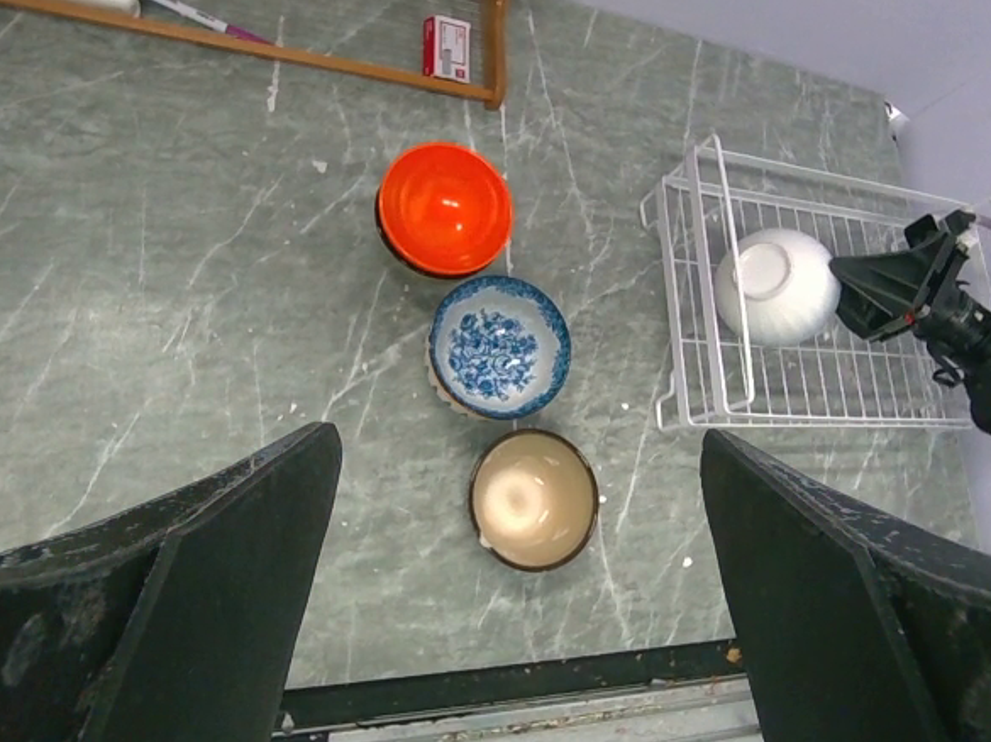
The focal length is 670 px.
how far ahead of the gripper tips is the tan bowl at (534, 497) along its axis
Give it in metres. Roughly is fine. 0.20 metres ahead.
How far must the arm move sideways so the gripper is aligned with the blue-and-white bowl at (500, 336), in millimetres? Should be 25 millimetres to the left.
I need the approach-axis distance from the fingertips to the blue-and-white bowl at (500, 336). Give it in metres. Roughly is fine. 0.31 metres ahead.
